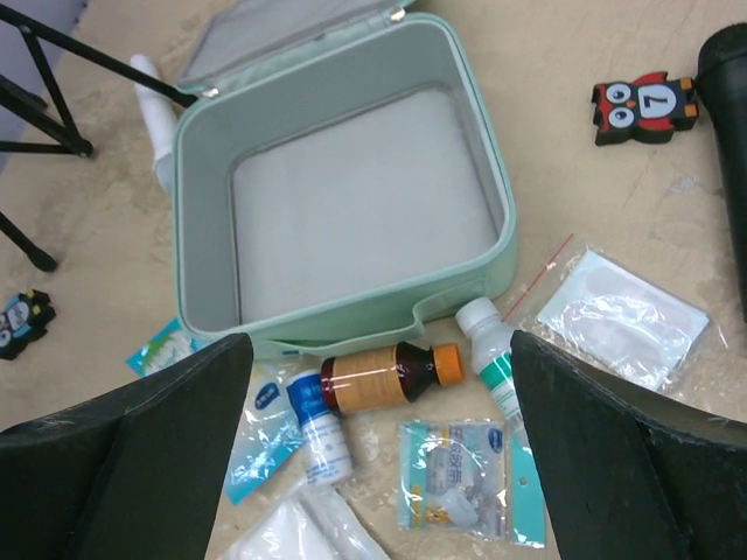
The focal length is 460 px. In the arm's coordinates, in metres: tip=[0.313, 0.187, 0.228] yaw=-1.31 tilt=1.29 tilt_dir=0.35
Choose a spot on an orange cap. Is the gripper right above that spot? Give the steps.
Orange cap: pixel (449, 372)
Spot straight below the gripper: (472, 417)
Gap right in the image ≈ -0.009 m
Gap up in the image ≈ 0.026 m
Image right, in the arm's axes = (cos(yaw), sin(yaw)) = (cos(-1.31), sin(-1.31)) = (0.258, -0.966)
Image up, in the arm's axes = (-sin(yaw), cos(yaw)) = (0.966, 0.258)
Move = gap right × image right + gap up × image up = -0.009 × (0.258, -0.966) + 0.026 × (0.966, 0.258) = (0.023, 0.015) m
Target = tip + move = (0.313, 0.187) + (0.023, 0.015) = (0.336, 0.202) m
Length of the move = √(0.023² + 0.015²) = 0.027 m
Lined up (within 0.02 m)? 0.027 ≥ 0.02, so no
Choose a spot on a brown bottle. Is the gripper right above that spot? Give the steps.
Brown bottle: pixel (388, 376)
Spot straight below the gripper: (472, 417)
Gap right in the image ≈ -0.050 m
Gap up in the image ≈ 0.024 m
Image right, in the arm's axes = (cos(yaw), sin(yaw)) = (cos(-1.31), sin(-1.31)) = (0.258, -0.966)
Image up, in the arm's axes = (-sin(yaw), cos(yaw)) = (0.966, 0.258)
Move = gap right × image right + gap up × image up = -0.050 × (0.258, -0.966) + 0.024 × (0.966, 0.258) = (0.010, 0.054) m
Target = tip + move = (0.313, 0.187) + (0.010, 0.054) = (0.323, 0.241) m
Length of the move = √(0.010² + 0.054²) = 0.055 m
Lined up (within 0.02 m)? 0.055 ≥ 0.02, so no
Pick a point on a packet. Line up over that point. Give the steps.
Packet: pixel (452, 463)
Spot straight below the gripper: (472, 417)
Gap right in the image ≈ -0.015 m
Gap up in the image ≈ -0.032 m
Image right, in the arm's axes = (cos(yaw), sin(yaw)) = (cos(-1.31), sin(-1.31)) = (0.258, -0.966)
Image up, in the arm's axes = (-sin(yaw), cos(yaw)) = (0.966, 0.258)
Move = gap right × image right + gap up × image up = -0.015 × (0.258, -0.966) + (-0.032) × (0.966, 0.258) = (-0.035, 0.006) m
Target = tip + move = (0.313, 0.187) + (-0.035, 0.006) = (0.278, 0.193) m
Length of the move = √((-0.035)² + 0.006²) = 0.036 m
Lined up to begin with (within 0.02 m)? 0.036 ≥ 0.02, so no
